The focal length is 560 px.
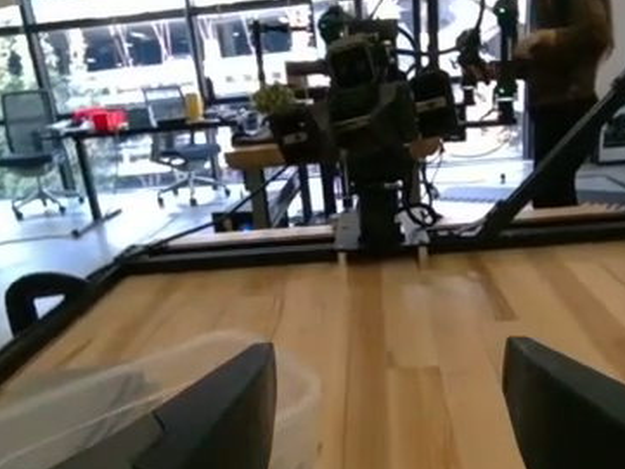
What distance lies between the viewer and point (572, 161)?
2.377 feet

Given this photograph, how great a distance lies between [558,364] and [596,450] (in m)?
0.019

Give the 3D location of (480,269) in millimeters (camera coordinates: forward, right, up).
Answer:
(685, 208, -43)

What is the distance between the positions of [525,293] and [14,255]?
442.0 centimetres

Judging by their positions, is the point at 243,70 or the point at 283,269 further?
the point at 243,70

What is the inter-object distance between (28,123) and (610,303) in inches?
192.56

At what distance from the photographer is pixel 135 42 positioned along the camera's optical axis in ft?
14.500

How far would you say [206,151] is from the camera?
4561 mm

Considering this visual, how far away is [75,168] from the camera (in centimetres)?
470.8

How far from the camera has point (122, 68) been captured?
14.672ft

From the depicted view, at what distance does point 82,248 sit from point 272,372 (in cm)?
429.0

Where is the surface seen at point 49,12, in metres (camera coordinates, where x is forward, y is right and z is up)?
(4.447, -2.008, 1.690)

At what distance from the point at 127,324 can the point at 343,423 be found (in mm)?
326

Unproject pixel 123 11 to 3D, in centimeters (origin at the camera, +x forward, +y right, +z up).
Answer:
(438.3, -142.1, 168.3)

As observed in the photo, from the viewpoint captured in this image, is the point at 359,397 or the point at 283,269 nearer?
the point at 359,397

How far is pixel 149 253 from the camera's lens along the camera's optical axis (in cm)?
84.4

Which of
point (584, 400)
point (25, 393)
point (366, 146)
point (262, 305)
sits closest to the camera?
point (584, 400)

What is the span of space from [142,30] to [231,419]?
476.8cm

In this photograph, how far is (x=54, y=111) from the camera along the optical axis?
180.95 inches

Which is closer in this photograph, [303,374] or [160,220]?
[303,374]

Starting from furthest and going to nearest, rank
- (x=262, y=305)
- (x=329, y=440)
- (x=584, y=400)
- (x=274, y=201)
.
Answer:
(x=274, y=201) > (x=262, y=305) > (x=329, y=440) > (x=584, y=400)

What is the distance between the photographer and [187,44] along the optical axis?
4.379 meters

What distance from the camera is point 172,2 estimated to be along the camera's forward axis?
433.1cm
